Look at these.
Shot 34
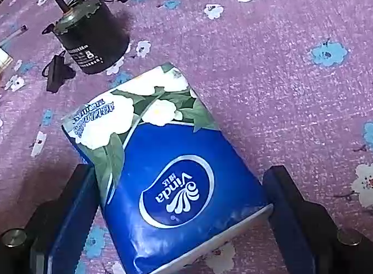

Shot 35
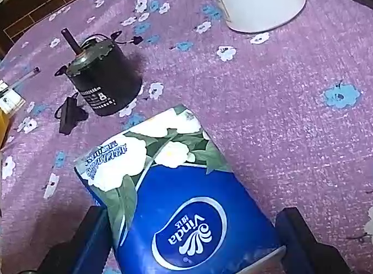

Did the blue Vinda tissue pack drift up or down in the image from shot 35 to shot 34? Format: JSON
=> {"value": "up"}
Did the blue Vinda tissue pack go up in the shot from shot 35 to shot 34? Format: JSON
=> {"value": "yes"}
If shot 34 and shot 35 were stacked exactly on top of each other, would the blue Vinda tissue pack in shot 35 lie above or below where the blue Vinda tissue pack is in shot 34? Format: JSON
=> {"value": "below"}
